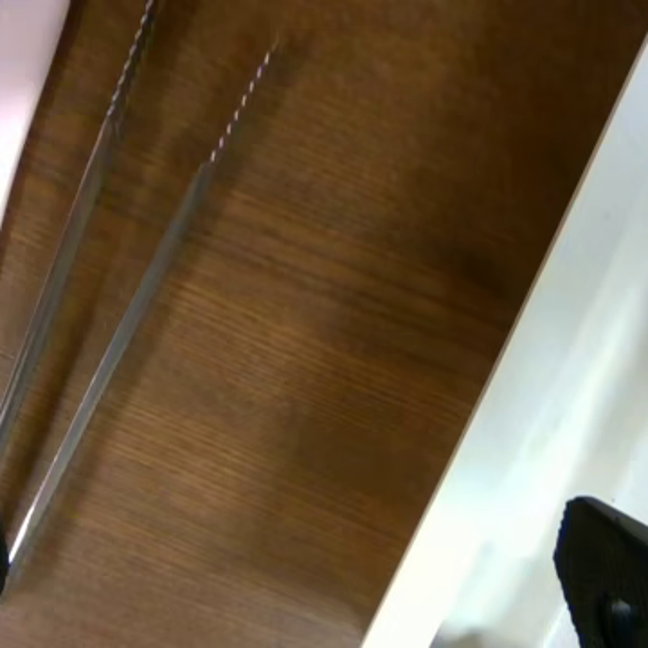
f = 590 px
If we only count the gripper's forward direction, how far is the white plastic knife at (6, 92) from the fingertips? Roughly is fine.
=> 13 cm
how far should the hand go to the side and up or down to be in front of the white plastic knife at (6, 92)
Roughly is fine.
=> left by 9 cm, up by 6 cm
